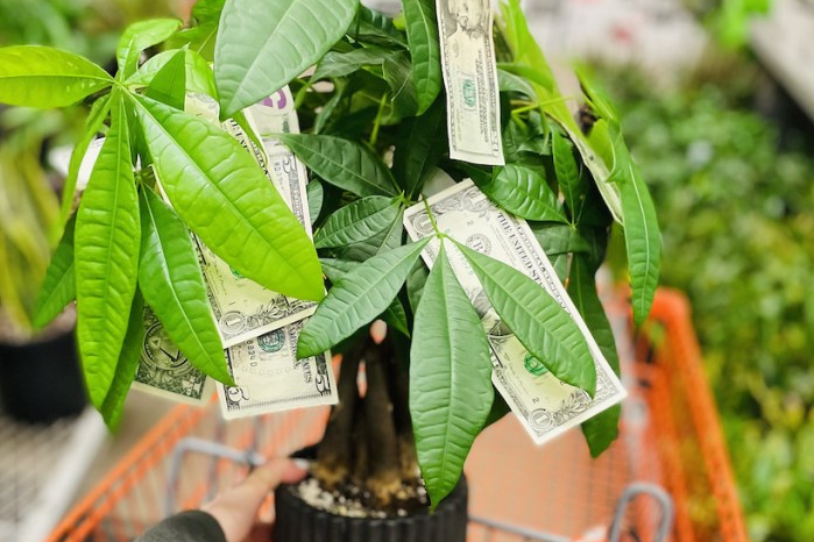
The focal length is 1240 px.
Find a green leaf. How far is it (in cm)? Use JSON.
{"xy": [107, 259], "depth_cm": 63.6}
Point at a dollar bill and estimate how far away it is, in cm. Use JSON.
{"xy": [466, 30], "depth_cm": 66.2}
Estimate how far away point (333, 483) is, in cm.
80.3
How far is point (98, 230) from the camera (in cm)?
63.5
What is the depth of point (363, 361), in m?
0.785
